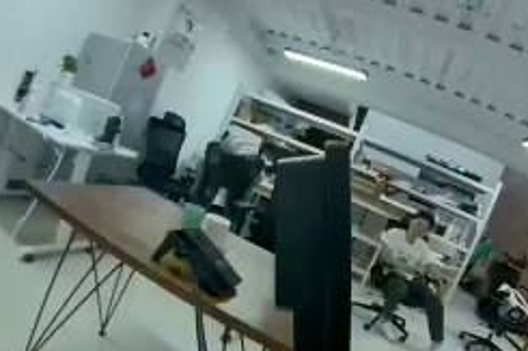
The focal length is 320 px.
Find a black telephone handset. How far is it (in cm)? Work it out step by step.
Position in the image: (218, 281)
Opposite edges: (164, 238), (239, 284)
Size in the image = √((239 − 164)² + (284 − 238)²) = 88 px
Actual size ≈ 19.1 cm
Distance = focal length × actual size ÷ size in the image = 320 × 19.1 ÷ 88 = 69.5 cm
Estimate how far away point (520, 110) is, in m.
3.13
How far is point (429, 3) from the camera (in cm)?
223.7
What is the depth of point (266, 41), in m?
4.15
